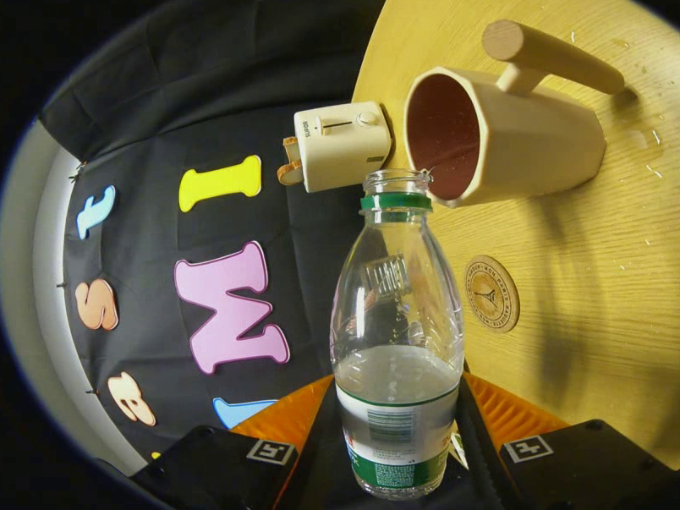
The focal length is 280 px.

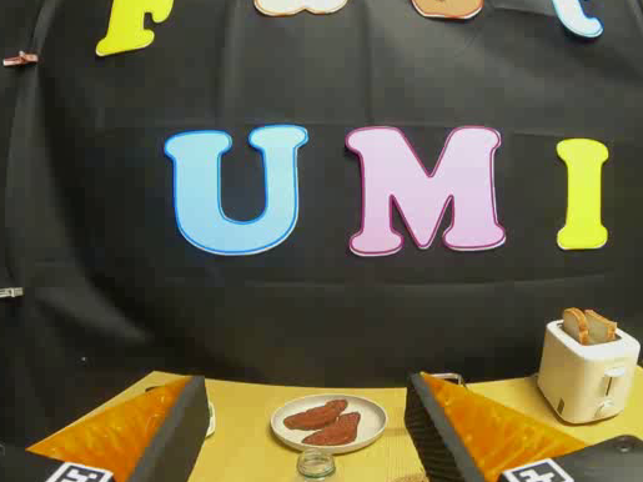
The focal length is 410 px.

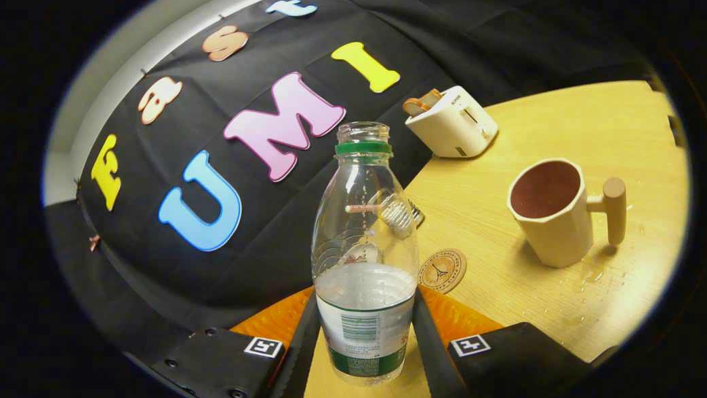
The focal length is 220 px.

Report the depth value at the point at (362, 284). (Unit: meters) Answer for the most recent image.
0.101 metres

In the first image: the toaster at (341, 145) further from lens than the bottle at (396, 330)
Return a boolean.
true

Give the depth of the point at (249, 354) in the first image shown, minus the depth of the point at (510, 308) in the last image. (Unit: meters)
0.471 metres

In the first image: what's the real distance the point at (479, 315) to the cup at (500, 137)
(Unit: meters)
0.287 metres

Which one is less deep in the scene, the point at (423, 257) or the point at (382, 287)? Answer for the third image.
the point at (382, 287)

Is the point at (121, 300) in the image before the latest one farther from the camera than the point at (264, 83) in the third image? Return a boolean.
true

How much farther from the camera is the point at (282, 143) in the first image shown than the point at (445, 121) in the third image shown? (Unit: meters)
0.392 metres

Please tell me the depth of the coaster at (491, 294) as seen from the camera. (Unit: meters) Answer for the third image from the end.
0.265 metres

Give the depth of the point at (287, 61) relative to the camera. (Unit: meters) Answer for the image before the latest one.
0.823 metres

